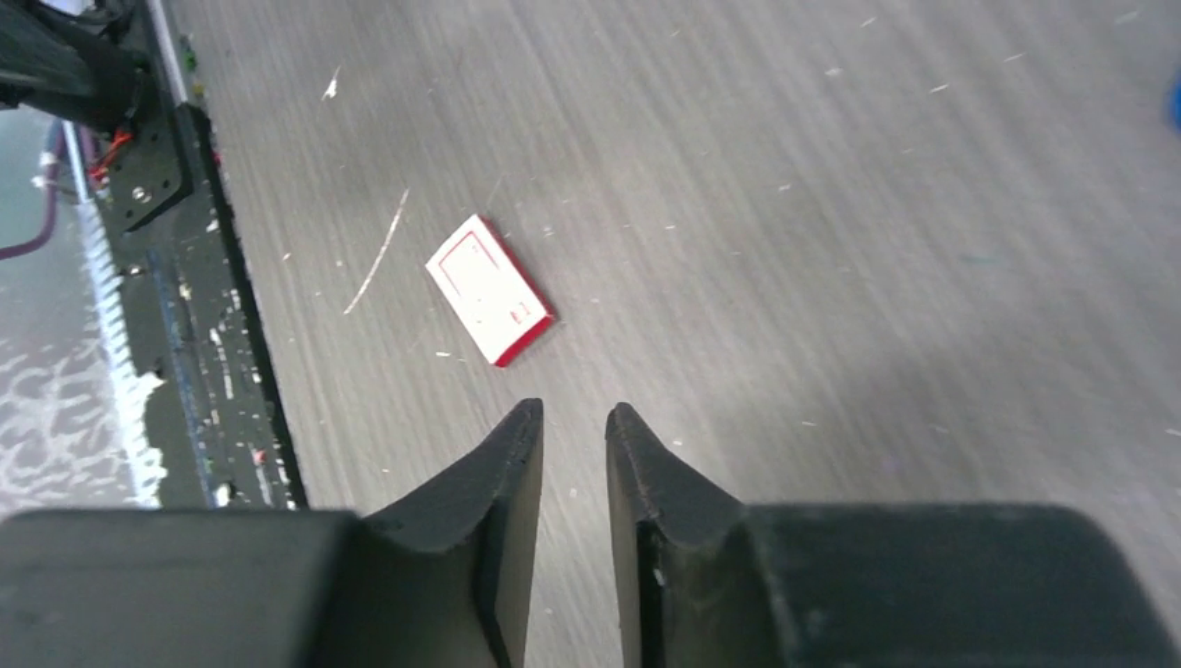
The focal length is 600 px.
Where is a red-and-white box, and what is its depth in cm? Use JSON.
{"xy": [502, 309], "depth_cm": 29.6}
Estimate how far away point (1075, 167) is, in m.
0.224
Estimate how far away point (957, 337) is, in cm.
23.2
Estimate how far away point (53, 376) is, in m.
0.442
